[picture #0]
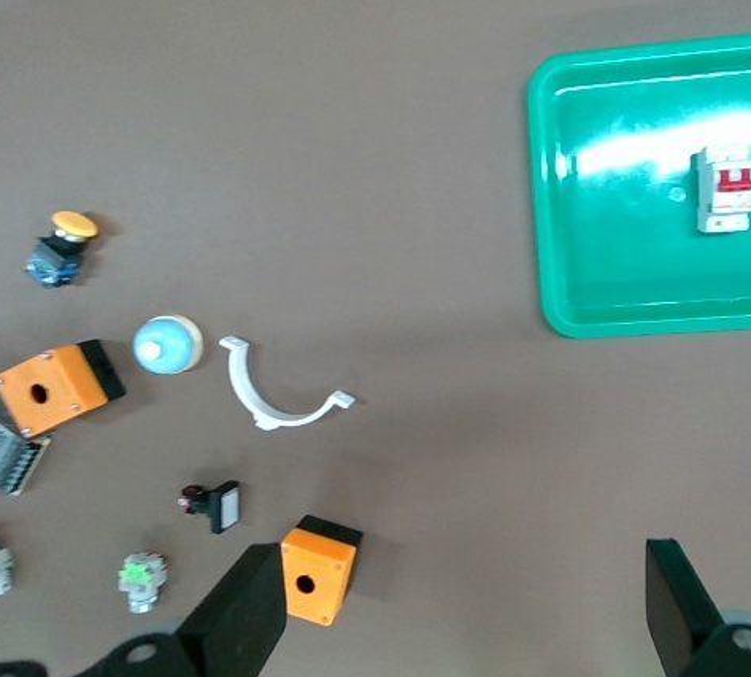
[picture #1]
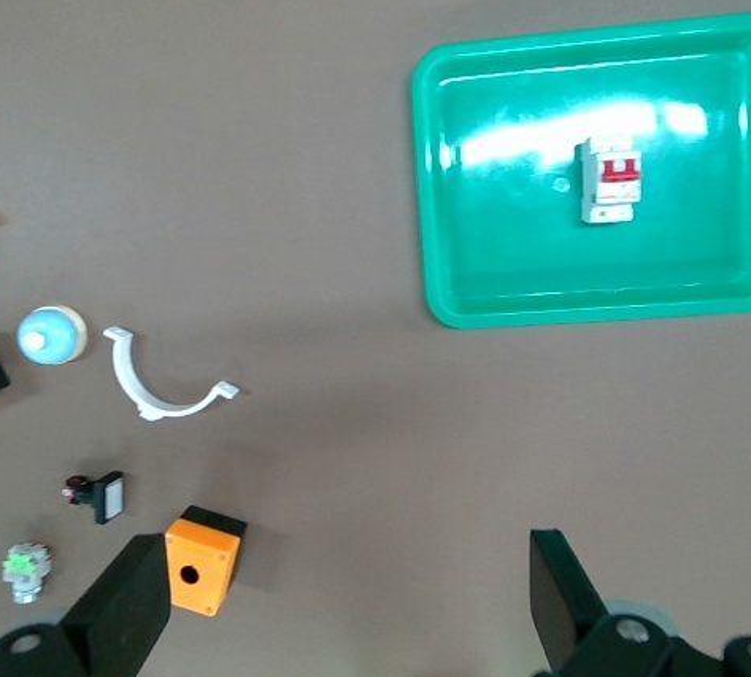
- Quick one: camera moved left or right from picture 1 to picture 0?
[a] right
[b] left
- b
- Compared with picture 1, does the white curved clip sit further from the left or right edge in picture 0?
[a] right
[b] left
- b
